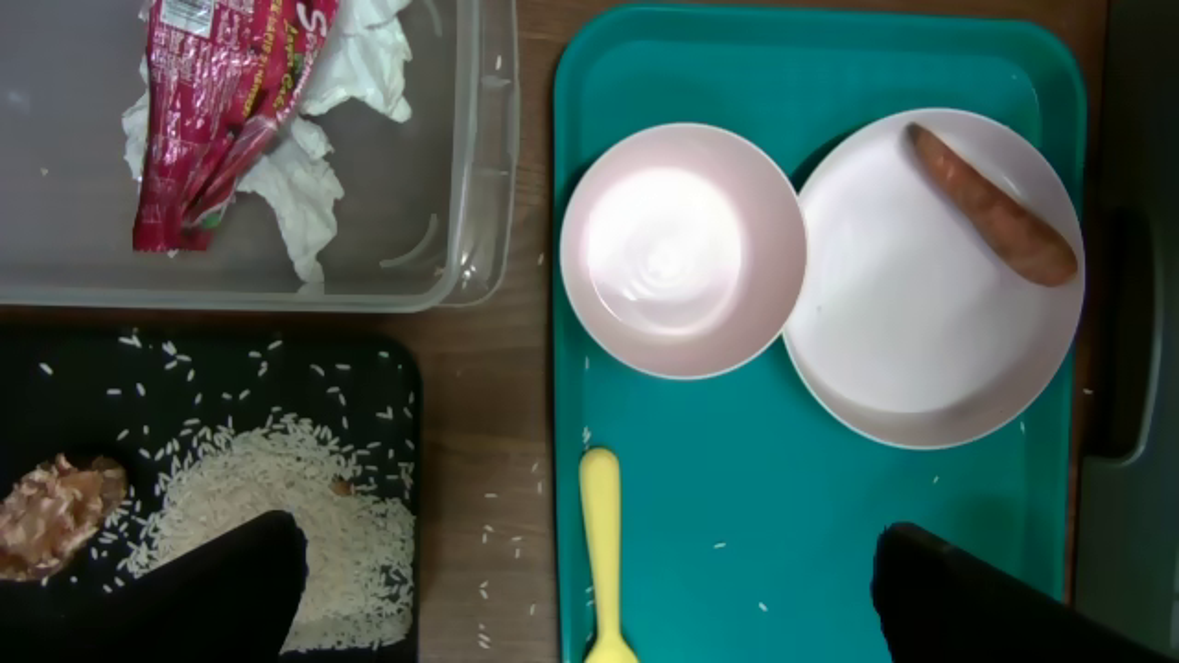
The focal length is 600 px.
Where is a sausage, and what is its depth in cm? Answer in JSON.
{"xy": [997, 209], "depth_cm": 32.2}
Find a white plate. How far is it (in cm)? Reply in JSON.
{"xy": [933, 314], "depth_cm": 34.7}
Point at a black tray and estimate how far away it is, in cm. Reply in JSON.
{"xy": [387, 371], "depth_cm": 31.2}
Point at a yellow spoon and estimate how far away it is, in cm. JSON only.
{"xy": [601, 551], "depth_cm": 32.4}
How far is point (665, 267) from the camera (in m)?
0.324
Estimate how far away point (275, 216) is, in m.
0.294
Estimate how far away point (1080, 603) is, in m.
0.373
